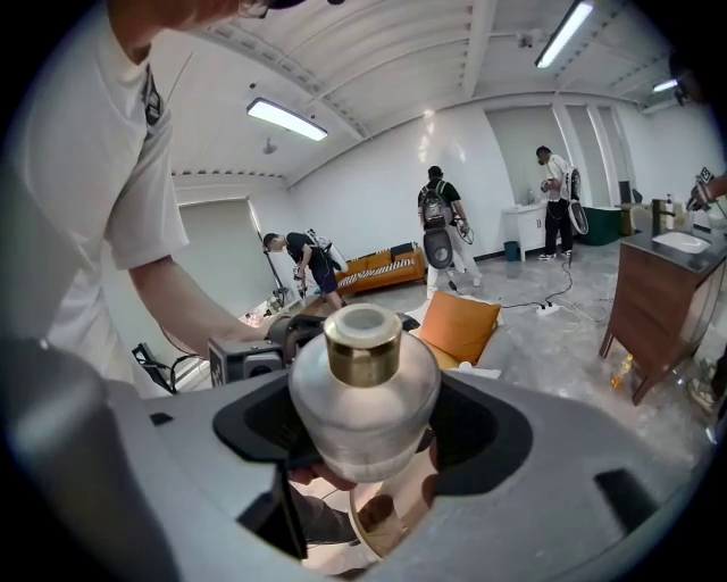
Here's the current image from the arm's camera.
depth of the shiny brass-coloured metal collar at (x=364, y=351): 5.8 centimetres
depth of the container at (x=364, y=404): 5.9 centimetres
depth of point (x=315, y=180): 330.0 centimetres
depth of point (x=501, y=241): 255.6 centimetres
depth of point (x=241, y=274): 261.9 centimetres
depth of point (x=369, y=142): 265.0 centimetres
